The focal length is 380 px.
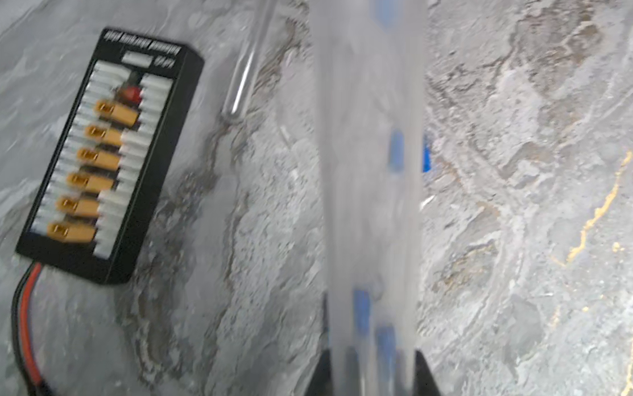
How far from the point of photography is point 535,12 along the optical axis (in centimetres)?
19.8

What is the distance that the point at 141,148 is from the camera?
251mm

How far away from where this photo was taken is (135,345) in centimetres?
25.2

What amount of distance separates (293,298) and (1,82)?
26.8cm

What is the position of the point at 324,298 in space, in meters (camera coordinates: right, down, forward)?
(0.006, 0.051, 0.220)

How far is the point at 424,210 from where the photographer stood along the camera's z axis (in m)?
0.21

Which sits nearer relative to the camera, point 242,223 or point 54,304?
point 242,223

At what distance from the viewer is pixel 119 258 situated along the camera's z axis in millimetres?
246

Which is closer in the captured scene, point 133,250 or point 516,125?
point 516,125

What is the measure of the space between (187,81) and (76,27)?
0.373 ft

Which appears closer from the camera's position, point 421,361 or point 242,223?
point 421,361

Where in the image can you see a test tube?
(371, 118)

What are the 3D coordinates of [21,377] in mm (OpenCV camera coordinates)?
(-170, 98, 272)

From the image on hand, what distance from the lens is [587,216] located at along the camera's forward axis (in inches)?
7.09

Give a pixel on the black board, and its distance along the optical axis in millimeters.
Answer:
(118, 166), 254 millimeters

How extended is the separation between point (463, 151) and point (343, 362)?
15.7cm

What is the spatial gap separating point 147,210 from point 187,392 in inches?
3.94

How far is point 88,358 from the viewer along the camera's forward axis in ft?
0.85

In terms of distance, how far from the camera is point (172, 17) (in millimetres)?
277
